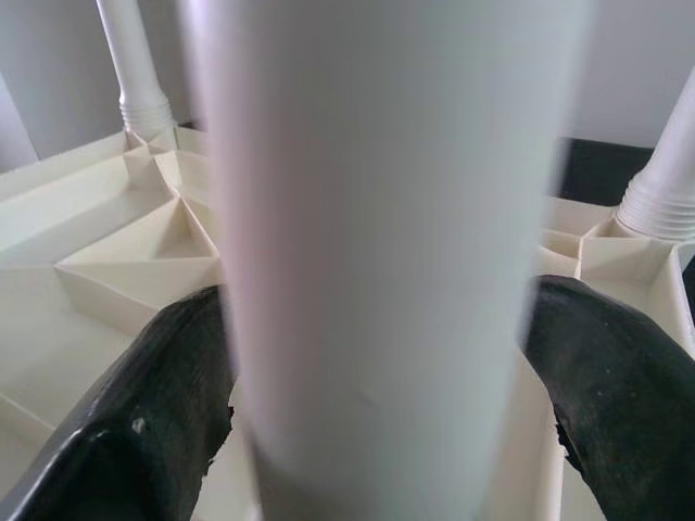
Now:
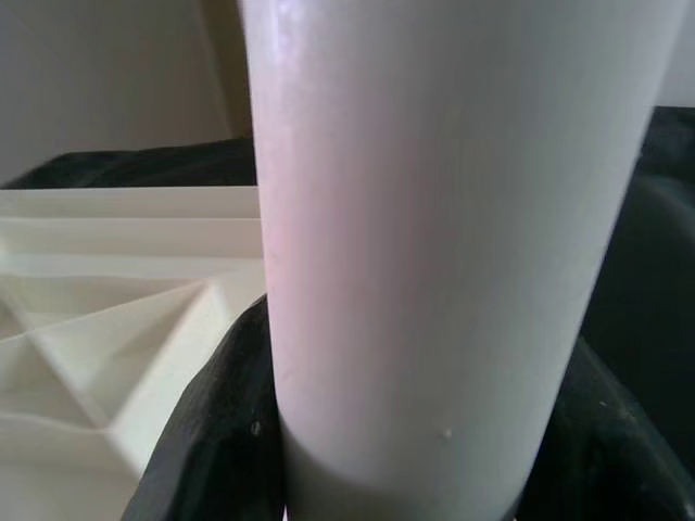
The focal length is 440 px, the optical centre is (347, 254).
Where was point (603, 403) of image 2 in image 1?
on the gripper
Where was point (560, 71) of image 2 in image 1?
out of view
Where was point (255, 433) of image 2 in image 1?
on the gripper
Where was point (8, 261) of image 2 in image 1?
[188, 174]
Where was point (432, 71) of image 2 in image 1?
out of view
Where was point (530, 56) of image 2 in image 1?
out of view
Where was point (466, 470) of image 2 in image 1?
out of view
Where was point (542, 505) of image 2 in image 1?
out of view
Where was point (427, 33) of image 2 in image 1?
out of view
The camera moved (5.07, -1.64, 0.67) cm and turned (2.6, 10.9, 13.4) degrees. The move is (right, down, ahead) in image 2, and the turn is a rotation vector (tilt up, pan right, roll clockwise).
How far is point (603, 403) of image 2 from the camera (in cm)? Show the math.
In image 1: it moves with the camera, so can't triangulate
Depth by eye: about 5.8 cm
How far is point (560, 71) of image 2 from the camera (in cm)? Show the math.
In image 1: out of view, so can't triangulate
Depth by eye: about 4.3 cm
